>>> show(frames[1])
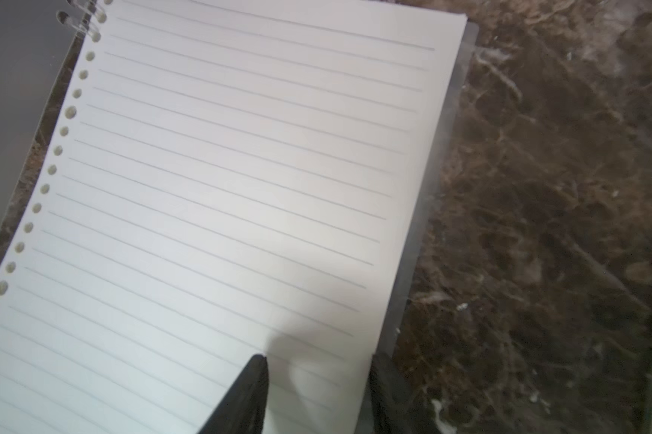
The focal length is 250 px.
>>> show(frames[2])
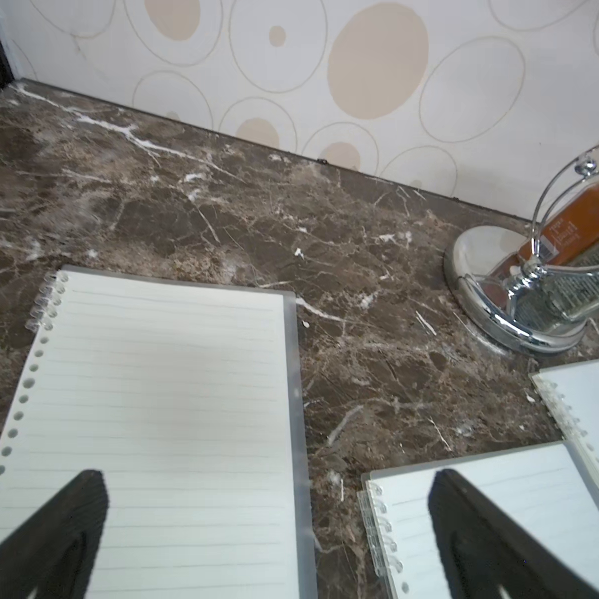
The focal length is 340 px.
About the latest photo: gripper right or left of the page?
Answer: left
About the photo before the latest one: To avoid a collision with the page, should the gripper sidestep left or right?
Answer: right
